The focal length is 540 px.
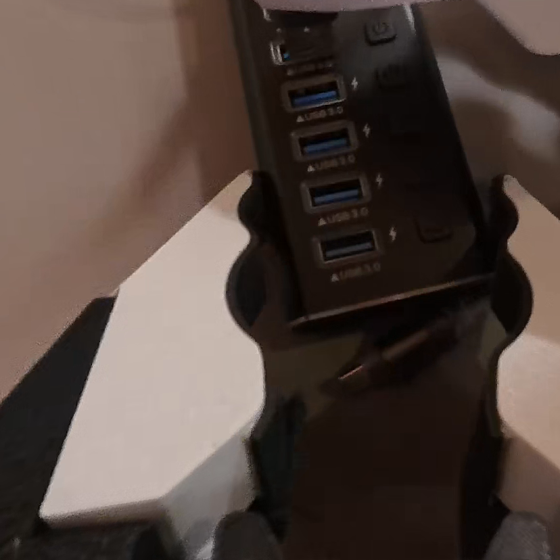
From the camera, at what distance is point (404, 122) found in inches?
4.97

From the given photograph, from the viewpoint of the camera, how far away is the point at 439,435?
13.3cm

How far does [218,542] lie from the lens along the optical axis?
0.206 feet

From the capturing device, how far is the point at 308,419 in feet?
0.459

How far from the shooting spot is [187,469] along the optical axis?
71 mm

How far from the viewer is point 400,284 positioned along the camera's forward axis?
118 mm

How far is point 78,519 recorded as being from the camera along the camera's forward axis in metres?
0.069

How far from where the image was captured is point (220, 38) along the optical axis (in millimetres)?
168

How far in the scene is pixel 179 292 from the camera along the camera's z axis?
0.098 m
